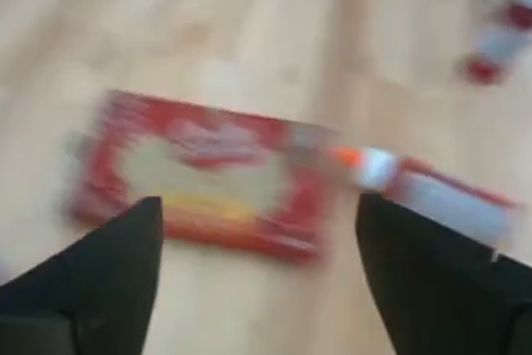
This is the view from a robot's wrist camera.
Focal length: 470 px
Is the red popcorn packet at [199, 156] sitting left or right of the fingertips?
left
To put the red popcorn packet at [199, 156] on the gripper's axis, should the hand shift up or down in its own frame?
down
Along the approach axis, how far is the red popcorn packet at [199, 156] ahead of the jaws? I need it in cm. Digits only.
19.5
